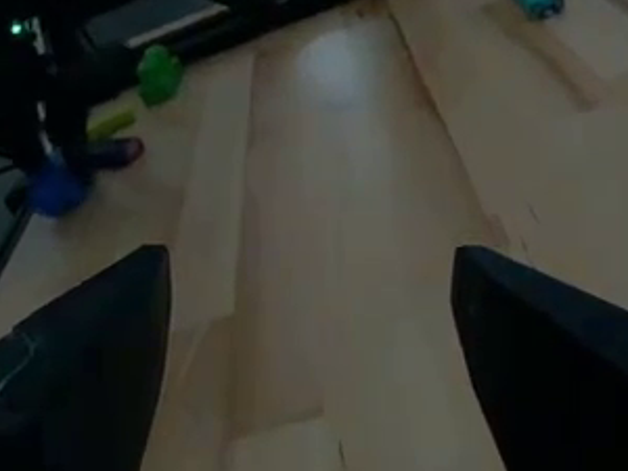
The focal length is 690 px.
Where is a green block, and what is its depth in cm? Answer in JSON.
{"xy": [158, 74], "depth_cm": 66.3}
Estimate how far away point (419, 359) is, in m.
0.288
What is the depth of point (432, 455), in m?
0.249
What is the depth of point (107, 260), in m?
0.461
